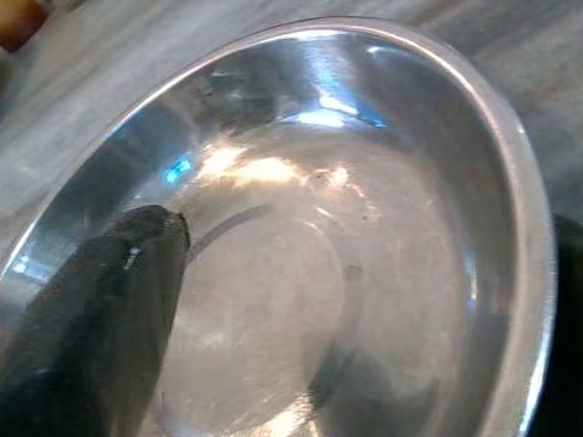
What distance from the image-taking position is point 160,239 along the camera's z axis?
83mm

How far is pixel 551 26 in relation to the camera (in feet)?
0.42

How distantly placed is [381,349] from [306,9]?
150 millimetres

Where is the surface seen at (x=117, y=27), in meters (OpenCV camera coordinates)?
(-0.115, -0.126, 0.330)

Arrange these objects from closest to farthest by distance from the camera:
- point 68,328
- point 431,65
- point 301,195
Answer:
point 68,328 < point 431,65 < point 301,195

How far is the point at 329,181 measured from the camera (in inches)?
5.73

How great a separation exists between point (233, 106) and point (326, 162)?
0.141 ft

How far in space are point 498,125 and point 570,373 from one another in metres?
0.04

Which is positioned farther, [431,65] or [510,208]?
[431,65]

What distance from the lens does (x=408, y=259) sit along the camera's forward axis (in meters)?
0.12

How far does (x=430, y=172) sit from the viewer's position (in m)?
0.12

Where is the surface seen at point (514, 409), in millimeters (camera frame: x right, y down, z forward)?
(28, 24, 60)

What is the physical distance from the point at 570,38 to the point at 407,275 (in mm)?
76

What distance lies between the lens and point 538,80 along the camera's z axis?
0.405 ft

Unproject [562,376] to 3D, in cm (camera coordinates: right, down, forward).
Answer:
(4.0, 2.3, 7.0)

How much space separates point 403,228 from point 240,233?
5.7 centimetres

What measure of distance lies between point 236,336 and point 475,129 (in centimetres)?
8.3

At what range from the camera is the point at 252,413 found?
12.1 cm

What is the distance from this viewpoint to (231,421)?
0.12 m

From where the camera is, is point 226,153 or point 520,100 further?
point 226,153

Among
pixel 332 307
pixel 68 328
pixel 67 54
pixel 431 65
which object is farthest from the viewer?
pixel 67 54

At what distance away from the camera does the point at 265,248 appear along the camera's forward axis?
14.8 cm

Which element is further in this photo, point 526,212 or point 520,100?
point 520,100
